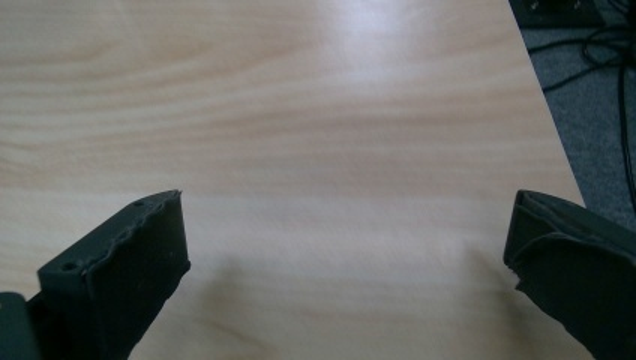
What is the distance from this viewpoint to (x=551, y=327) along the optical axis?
115mm

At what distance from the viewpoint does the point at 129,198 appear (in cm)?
15.4
